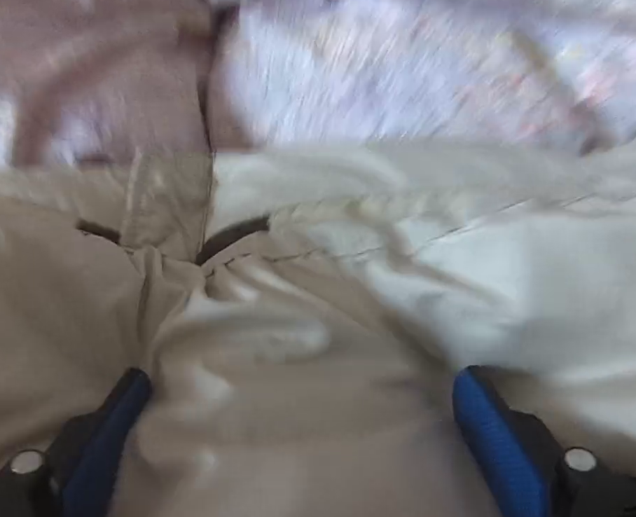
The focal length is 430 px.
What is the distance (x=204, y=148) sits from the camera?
199 mm

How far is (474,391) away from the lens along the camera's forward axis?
9.9 cm

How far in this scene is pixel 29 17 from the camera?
16.6 centimetres

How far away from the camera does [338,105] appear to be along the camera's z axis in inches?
7.23

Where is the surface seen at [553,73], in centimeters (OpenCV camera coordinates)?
(11.3, -8.8, 17.1)

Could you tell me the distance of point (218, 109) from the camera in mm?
207

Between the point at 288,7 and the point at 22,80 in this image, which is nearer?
the point at 22,80

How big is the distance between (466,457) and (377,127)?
0.452ft

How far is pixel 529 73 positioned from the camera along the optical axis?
0.168 meters

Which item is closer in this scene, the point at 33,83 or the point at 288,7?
the point at 33,83

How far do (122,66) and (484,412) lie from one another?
21.1 cm

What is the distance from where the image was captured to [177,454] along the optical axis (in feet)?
0.294

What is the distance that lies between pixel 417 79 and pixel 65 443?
18.2 centimetres

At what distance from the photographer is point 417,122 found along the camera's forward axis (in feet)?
0.580

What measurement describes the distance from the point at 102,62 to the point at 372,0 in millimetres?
136

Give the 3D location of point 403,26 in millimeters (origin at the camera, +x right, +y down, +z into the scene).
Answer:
(40, -107, 176)

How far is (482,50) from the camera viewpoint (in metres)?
0.169

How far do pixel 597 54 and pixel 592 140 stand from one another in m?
0.045

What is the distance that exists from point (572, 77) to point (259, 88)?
0.511 feet

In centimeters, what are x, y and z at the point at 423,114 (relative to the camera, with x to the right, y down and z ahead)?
(4.6, -6.2, 17.6)
